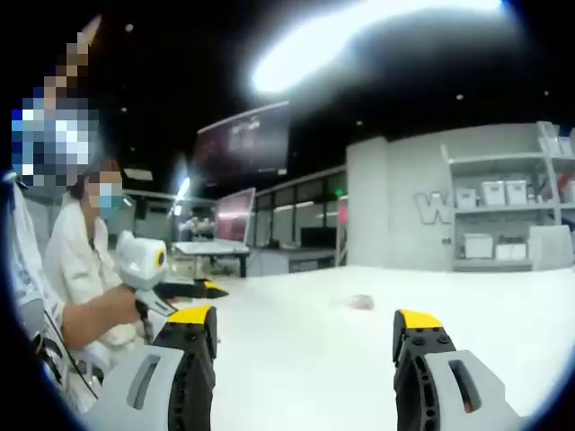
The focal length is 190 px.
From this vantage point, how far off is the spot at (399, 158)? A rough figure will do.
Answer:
2.7 meters
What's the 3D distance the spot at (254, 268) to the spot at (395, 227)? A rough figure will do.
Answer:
2.2 meters
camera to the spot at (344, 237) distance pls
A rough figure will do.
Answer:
3.1 meters
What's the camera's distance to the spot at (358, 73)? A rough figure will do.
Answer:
1.8 meters
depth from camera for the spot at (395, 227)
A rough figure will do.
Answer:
2.6 meters
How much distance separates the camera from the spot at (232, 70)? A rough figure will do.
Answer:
1.6 meters
